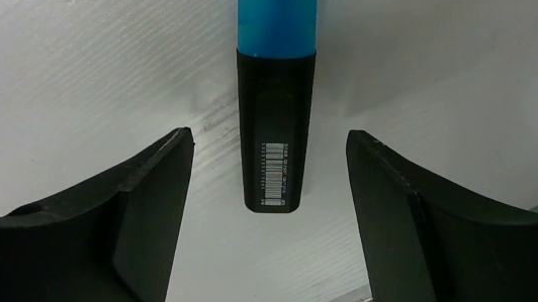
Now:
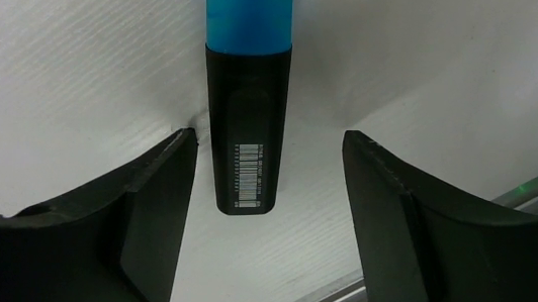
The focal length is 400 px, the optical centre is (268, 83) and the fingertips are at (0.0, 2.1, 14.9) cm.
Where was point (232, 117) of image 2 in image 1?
[259, 117]
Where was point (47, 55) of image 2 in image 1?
[98, 57]
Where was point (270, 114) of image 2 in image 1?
[295, 115]
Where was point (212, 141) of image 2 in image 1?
[241, 140]
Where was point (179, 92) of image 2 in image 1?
[212, 92]
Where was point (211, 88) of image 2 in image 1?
[241, 89]
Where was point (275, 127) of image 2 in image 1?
[300, 128]
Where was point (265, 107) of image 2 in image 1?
[290, 108]
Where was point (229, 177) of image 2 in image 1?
[255, 175]
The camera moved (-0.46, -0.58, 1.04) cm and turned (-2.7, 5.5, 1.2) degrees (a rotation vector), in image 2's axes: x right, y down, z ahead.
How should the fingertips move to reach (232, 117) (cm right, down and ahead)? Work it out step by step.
Match in image 1: (259, 117)
Lens distortion: small
With the camera's turn undone = (259, 117) rotated by (2.7, -5.5, -1.2) degrees = (221, 99)
Disparity in y = 99 - 117 = -18 px
Pixels from centre = 99 - 83 = 16 px
Depth = (focal length * move down - pixels from centre * move ahead) / disparity = (400 * (-0.58) - 16 * 1.04) / (-18) = (-232 - 16.64) / (-18) = -248.64 / (-18) = 13.8 cm
Right of the camera = (x - centre x) * depth / focal length = (232 - 268) * 13.8 / 400 = -1.2 cm
Down from the camera = (y - centre y) * depth / focal length = (117 - 83) * 13.8 / 400 = 1.2 cm
From the fingertips = (right, down, depth) - fingertips = (-1.2, 1.2, 13.8) - (0.0, 2.1, 14.9) = (-1.2, -0.9, -1.1) cm
Would closing now pinch that exact spot? maybe
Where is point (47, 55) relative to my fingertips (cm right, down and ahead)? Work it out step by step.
Match in image 1: (98, 57)
Lens distortion: small, but the shift is too small to rely on once the turn is undone
Depth by eye ≈ 13.0 cm
Right of the camera = (x - centre x) * depth / focal length = (47 - 268) * 13.0 / 400 = -7.2 cm
Down from the camera = (y - centre y) * depth / focal length = (55 - 83) * 13.0 / 400 = -0.9 cm
From the fingertips = (right, down, depth) - fingertips = (-7.2, -0.9, 13.0) - (0.0, 2.1, 14.9) = (-7.2, -3.0, -1.9) cm
Would closing now pinch that exact spot? no
